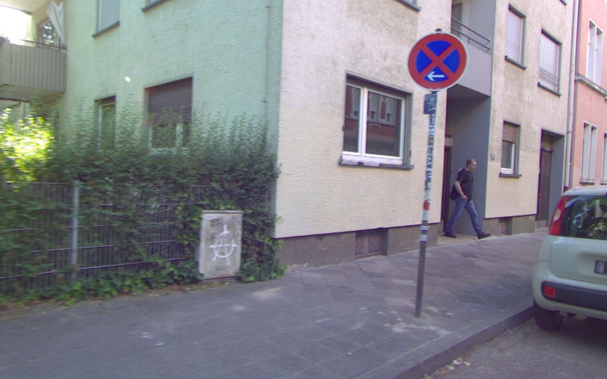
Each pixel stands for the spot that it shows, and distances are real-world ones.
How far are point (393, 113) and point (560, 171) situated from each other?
9.84m

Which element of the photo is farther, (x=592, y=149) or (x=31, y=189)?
(x=592, y=149)

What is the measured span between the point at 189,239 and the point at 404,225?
472 centimetres

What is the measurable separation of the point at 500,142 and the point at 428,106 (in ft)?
15.8

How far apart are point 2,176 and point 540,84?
14376 mm

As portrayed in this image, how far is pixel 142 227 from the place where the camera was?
4581 mm

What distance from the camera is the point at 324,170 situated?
21.4 feet

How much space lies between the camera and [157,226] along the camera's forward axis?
488cm

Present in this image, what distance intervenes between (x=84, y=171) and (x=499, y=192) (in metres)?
10.4

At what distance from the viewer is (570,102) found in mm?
15646

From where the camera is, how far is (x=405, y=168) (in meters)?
8.32

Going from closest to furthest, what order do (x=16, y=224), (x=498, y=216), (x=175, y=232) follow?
(x=16, y=224) → (x=175, y=232) → (x=498, y=216)

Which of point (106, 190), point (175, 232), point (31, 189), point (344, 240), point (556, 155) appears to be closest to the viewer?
point (31, 189)

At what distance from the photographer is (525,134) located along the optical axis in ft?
42.5

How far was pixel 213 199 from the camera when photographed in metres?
5.24

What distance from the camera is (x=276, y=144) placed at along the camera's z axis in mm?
5797

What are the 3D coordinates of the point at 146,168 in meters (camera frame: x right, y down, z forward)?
(-1.78, -0.22, 4.88)

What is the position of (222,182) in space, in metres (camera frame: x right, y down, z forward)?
(-1.00, -0.08, 5.39)

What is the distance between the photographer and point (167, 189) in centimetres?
489

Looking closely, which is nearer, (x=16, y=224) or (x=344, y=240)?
(x=16, y=224)

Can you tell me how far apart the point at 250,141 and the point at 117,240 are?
2.31m

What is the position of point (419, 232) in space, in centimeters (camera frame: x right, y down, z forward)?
(222, 80, 891)

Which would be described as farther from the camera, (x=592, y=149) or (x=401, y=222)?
(x=592, y=149)
